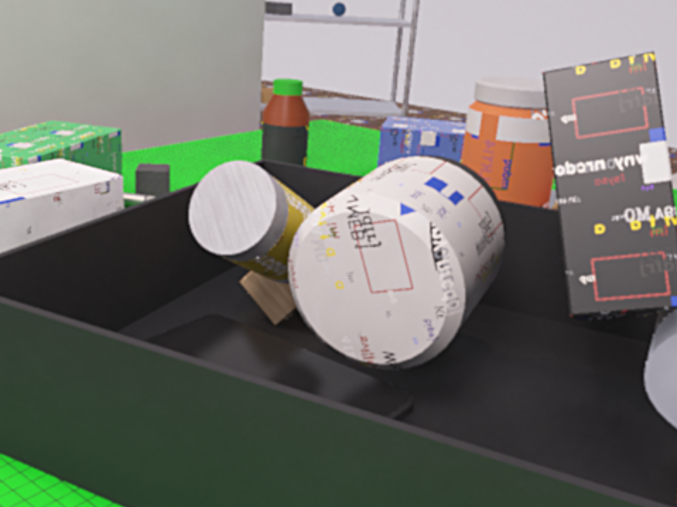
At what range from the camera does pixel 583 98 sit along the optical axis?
0.928 ft

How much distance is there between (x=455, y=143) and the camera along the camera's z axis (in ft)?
2.495

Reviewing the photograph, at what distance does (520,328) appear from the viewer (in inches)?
20.34

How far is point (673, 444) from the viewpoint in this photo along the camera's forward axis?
0.401 metres

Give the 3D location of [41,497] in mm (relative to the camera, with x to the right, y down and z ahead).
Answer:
(-122, 101, 319)

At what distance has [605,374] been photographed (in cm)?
46.5

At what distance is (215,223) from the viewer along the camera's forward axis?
380mm

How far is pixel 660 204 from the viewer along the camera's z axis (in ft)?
0.895

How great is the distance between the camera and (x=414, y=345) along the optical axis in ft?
1.200

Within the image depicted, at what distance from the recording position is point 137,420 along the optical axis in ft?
0.984

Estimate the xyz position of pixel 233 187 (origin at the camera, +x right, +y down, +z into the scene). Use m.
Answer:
(-0.050, -0.032, 0.381)
